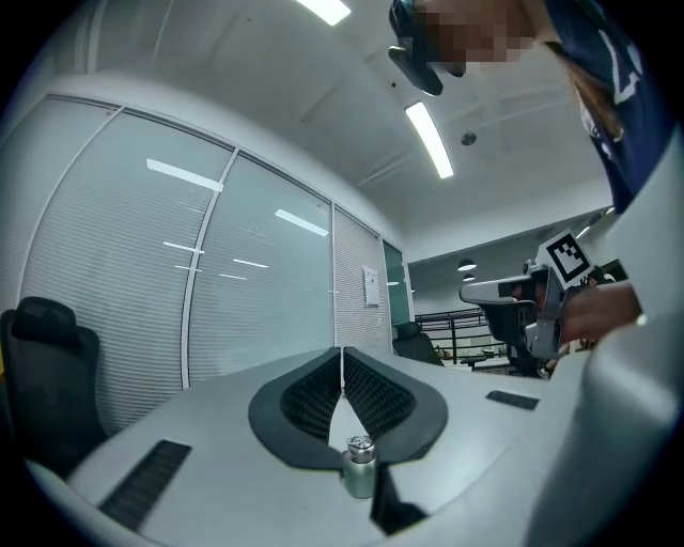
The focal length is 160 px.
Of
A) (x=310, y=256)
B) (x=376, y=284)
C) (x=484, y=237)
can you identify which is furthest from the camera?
(x=484, y=237)

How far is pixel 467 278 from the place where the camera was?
3.427 meters

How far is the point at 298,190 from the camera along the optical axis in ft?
4.748

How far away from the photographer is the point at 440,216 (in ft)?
9.441

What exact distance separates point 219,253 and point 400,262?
3007 mm

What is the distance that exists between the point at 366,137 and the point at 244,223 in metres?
2.271

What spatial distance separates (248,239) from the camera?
1001 millimetres

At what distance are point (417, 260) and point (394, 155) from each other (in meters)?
1.997

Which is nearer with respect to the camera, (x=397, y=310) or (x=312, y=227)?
(x=312, y=227)

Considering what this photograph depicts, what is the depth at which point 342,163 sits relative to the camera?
7.267 feet

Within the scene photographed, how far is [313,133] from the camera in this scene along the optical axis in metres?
1.855

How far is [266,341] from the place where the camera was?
3.092 ft

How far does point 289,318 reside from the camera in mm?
1103

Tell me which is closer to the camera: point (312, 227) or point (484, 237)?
point (312, 227)

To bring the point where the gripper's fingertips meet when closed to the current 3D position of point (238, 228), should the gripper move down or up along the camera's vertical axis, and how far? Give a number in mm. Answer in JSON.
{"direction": "up", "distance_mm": 340}

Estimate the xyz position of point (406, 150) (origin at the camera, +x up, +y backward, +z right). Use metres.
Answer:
(1.930, -2.120, 1.055)

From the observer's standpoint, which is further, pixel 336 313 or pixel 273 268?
pixel 336 313

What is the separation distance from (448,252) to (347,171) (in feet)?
7.616

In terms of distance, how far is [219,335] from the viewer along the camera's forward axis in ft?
2.451

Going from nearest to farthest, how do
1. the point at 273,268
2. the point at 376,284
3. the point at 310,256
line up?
1. the point at 273,268
2. the point at 310,256
3. the point at 376,284

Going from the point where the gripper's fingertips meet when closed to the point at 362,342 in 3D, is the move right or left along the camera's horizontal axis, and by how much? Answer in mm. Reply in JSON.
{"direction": "right", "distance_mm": 233}

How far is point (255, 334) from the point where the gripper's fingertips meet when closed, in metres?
1.018

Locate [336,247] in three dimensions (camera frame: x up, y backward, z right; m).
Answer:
(0.245, -1.671, -0.046)

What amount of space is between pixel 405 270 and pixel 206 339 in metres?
3.229

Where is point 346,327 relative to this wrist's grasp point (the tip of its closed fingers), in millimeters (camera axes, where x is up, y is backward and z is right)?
(-500, -1408, 53)

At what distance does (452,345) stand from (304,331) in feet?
9.299

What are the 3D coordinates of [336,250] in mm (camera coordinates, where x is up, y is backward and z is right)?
(210, -1659, -46)
